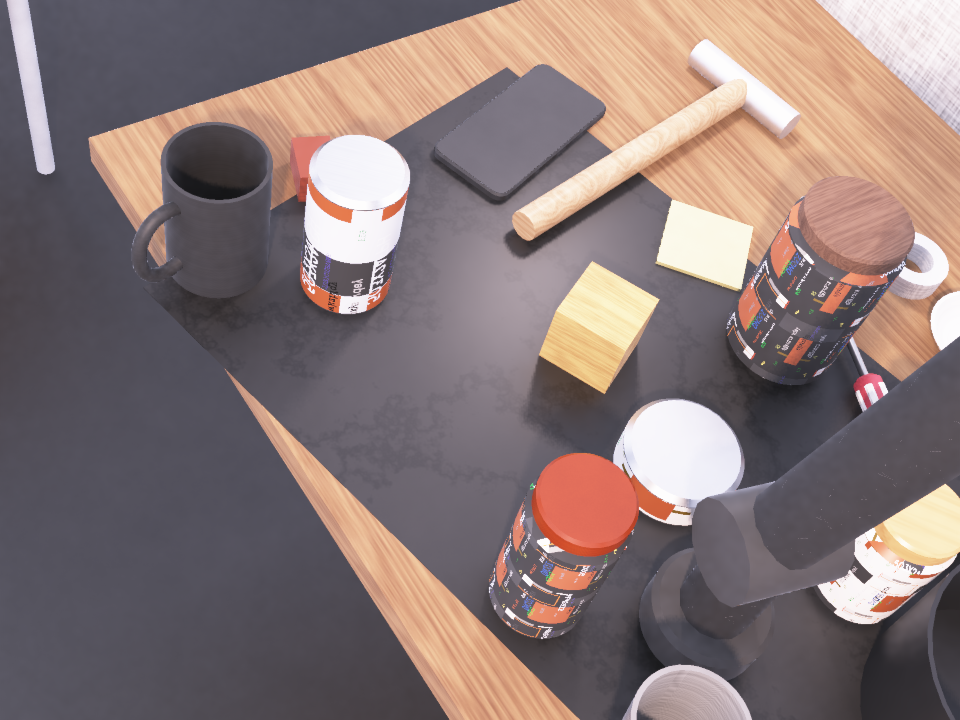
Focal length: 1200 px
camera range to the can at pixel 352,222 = 77.6cm
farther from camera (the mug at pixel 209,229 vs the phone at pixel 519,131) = the phone
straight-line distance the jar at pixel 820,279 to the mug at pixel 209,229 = 40.7cm
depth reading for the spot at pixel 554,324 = 84.1cm
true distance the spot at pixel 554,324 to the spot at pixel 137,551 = 96.3cm
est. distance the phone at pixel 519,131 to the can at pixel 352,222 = 26.1cm
